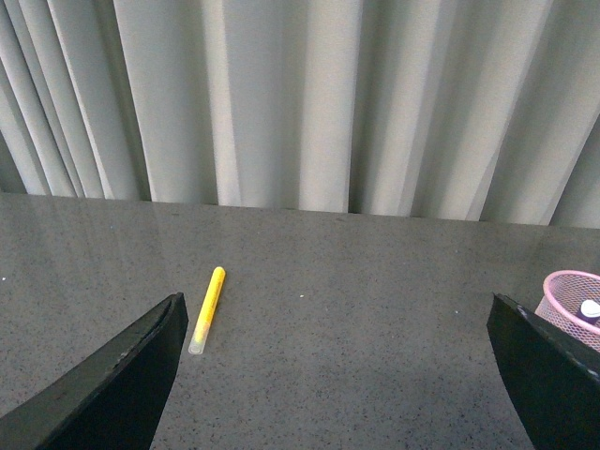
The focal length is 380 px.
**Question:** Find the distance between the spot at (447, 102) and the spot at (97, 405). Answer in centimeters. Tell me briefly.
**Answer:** 65.2 cm

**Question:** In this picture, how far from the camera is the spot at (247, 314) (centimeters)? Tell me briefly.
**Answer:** That's 44.7 cm.

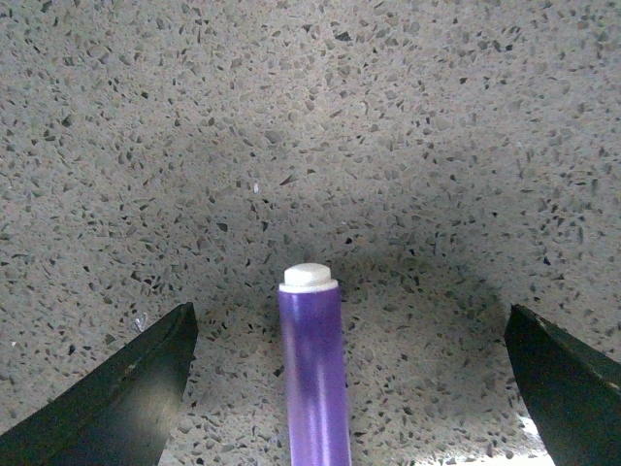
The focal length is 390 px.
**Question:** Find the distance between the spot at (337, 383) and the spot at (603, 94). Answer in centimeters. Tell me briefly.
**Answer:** 10.5 cm

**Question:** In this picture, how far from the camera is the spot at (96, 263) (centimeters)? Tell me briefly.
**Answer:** That's 10.6 cm.

